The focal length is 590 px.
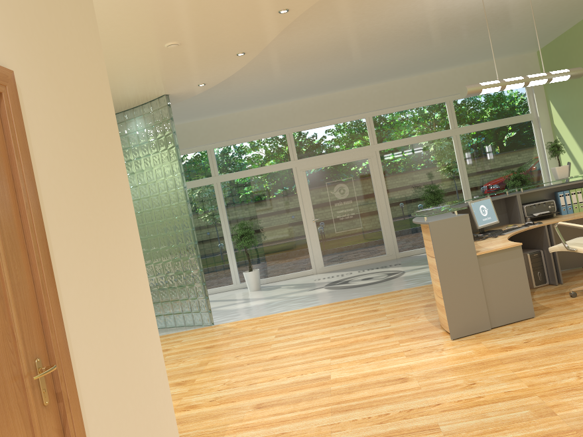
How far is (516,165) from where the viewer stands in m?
11.6

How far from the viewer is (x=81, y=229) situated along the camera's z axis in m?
2.46

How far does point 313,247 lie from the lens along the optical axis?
11.9 meters

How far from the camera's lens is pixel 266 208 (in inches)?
471

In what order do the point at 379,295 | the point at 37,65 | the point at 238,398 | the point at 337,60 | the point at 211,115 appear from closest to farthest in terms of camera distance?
1. the point at 37,65
2. the point at 238,398
3. the point at 379,295
4. the point at 337,60
5. the point at 211,115

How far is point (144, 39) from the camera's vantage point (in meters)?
5.81

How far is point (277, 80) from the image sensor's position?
31.3 ft

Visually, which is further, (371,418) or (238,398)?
(238,398)

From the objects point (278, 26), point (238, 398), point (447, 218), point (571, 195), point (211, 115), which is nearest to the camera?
point (238, 398)

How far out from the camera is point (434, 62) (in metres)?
10.5

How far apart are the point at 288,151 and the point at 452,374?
8045mm

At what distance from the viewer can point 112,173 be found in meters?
2.92

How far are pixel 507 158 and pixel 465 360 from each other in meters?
7.96

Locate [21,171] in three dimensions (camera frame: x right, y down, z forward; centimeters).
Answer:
(-92, -16, 203)

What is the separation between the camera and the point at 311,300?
8.85m

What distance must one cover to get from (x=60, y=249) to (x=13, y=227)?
29 centimetres

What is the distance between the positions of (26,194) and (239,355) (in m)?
4.59

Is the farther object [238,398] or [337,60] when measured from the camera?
[337,60]

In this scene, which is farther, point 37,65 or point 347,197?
point 347,197

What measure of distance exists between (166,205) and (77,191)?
631 centimetres

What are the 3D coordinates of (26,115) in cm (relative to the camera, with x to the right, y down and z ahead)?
(-97, -38, 217)

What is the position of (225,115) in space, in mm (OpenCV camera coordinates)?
(-1319, -2081, 11824)

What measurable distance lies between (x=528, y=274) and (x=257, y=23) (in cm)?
409
